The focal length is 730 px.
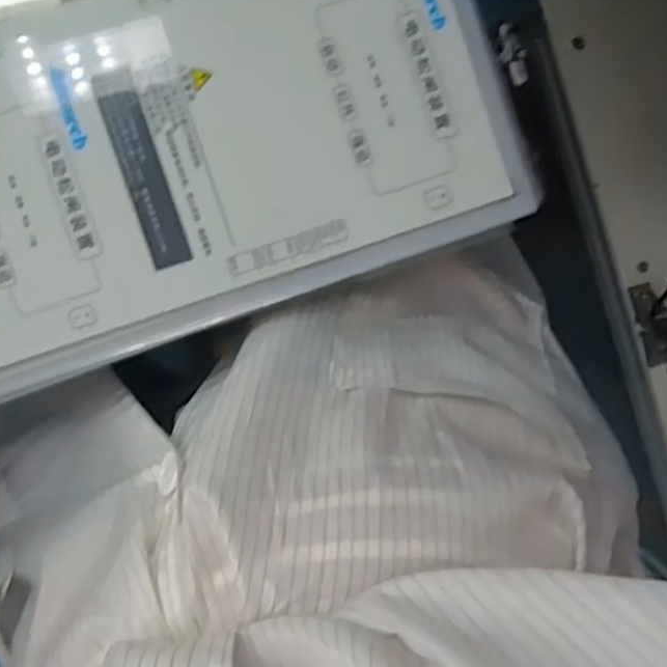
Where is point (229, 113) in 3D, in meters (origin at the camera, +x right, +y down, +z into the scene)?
(-0.050, -0.106, 0.334)

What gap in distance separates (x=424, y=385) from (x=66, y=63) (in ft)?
0.76

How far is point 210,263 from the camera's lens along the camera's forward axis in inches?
13.56

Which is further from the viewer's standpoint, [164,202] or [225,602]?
[164,202]

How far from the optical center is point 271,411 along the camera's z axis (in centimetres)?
32.9

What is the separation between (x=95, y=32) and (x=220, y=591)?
24.9 centimetres

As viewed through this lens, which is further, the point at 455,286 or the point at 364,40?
the point at 455,286

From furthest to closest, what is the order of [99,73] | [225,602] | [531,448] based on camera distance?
[531,448]
[99,73]
[225,602]

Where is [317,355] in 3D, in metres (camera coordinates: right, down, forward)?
(-0.009, 0.008, 0.362)

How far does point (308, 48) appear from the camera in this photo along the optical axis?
0.33 m

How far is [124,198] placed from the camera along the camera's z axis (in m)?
0.34

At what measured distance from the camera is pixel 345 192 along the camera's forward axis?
0.34m

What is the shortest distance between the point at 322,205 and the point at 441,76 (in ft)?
0.28

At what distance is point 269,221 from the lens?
0.34m

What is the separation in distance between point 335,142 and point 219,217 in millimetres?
66

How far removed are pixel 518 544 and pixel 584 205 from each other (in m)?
0.48

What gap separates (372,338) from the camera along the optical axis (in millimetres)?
386

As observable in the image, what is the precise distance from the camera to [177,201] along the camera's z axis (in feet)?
1.11

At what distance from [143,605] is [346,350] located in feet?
0.49

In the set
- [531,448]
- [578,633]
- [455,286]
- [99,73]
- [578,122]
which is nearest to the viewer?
[578,633]

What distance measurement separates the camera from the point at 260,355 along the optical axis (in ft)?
1.13

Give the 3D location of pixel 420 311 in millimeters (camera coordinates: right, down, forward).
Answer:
(48, -15, 423)

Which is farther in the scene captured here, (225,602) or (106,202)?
(106,202)
